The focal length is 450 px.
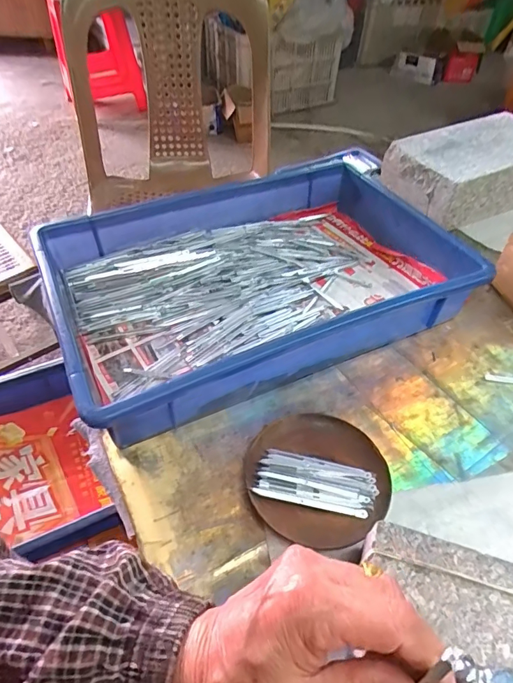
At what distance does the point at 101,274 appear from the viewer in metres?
0.53

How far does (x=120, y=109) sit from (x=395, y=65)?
4.921ft

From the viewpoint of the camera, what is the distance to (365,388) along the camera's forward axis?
0.45 m

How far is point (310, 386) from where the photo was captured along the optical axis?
452mm

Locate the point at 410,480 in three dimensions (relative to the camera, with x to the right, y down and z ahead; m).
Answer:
(0.130, 0.117, 0.378)

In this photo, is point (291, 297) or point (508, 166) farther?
point (508, 166)

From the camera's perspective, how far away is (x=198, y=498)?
1.211ft

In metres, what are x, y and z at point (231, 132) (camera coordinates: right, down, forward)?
(-0.108, -0.892, 1.911)

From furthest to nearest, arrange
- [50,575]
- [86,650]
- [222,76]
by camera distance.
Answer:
1. [222,76]
2. [50,575]
3. [86,650]

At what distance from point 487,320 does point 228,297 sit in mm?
299

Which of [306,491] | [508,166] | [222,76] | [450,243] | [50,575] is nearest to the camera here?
[50,575]

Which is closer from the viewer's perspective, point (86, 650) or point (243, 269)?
point (86, 650)

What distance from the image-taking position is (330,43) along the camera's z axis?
1.94 meters

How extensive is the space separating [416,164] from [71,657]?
63.9 cm

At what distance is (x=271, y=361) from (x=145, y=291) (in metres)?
0.19

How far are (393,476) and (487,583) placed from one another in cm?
11.3

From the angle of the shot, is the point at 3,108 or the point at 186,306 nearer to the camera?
the point at 186,306

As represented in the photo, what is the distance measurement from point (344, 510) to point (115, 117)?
2.05 metres

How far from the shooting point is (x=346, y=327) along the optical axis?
41.5 cm

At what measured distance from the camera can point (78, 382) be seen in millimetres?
355

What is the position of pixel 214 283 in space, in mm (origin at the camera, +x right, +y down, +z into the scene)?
(-49, -67, 518)

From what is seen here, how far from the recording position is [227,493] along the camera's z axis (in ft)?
1.22

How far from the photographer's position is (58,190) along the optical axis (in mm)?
1654
